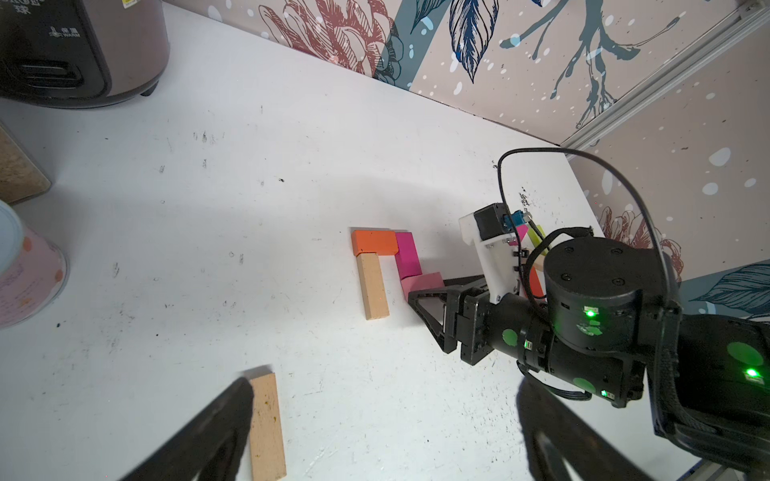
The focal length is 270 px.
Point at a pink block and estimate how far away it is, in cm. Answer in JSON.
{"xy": [407, 263], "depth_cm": 36.3}
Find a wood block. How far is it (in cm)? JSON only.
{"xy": [370, 273], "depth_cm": 33.2}
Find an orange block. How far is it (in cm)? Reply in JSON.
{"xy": [370, 241], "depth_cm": 35.0}
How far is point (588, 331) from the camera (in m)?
0.178
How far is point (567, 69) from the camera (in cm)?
62.7
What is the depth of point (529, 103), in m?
0.692
